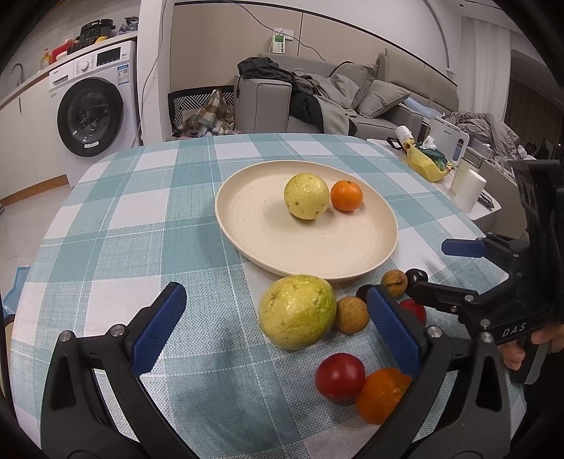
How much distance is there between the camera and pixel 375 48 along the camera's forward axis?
144.4 centimetres

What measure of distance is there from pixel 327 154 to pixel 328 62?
62.86 inches

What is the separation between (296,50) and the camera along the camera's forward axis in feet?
4.459

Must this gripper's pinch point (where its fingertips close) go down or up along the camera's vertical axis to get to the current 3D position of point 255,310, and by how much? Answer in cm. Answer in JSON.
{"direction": "down", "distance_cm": 3.4}

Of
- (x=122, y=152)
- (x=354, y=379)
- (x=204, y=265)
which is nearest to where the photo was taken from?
(x=354, y=379)

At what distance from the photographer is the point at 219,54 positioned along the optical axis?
1.232 m

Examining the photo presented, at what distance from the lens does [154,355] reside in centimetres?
6.7

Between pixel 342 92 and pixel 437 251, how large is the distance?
1.335 meters

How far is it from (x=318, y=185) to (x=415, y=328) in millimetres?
163

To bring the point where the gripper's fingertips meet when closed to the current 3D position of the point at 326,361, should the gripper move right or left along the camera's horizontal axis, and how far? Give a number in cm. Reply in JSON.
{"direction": "right", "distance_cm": 3.1}

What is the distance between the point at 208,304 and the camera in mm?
152

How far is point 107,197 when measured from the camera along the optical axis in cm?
23.9

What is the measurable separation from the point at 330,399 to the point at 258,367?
0.054 metres

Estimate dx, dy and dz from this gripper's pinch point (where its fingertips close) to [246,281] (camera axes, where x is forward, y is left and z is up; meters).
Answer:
(0.043, 0.024, -0.016)

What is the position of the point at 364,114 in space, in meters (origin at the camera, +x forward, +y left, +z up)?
(1.323, -0.633, 0.749)

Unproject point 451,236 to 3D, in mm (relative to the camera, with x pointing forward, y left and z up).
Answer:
(247, -265, -25)

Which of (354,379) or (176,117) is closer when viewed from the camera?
(354,379)

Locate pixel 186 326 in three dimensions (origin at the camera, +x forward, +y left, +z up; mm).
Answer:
(135, 65, -78)

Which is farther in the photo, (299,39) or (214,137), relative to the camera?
(299,39)

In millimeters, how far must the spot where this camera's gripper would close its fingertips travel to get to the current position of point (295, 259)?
64

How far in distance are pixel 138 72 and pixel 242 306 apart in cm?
126.3

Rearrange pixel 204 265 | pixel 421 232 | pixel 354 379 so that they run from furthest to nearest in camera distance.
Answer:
1. pixel 421 232
2. pixel 204 265
3. pixel 354 379

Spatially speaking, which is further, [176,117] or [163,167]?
[176,117]

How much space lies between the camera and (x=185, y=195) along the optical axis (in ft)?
0.846

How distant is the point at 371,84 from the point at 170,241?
5.574ft

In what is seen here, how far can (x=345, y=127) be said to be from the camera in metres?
1.099

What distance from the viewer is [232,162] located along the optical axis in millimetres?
337
